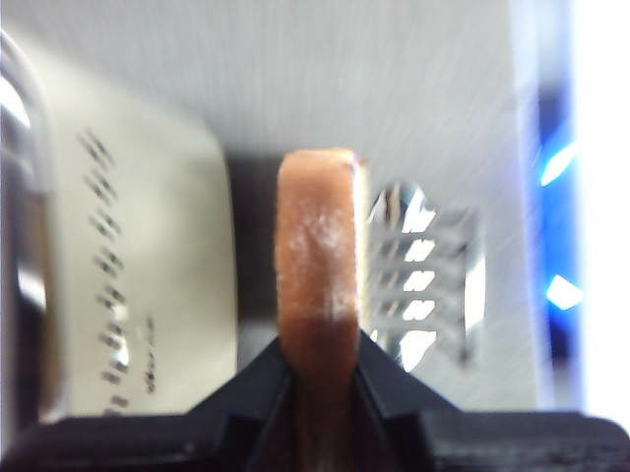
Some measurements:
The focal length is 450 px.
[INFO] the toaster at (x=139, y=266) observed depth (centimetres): 18.7
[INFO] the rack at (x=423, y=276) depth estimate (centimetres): 28.6
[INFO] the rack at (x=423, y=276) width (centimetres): 7.2
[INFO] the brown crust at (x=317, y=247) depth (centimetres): 9.2
